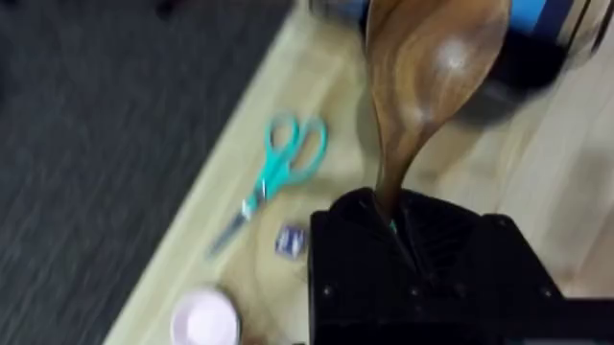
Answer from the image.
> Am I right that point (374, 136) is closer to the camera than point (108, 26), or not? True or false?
true
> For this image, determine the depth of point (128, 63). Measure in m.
~1.61 m
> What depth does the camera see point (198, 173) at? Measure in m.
~1.43 m
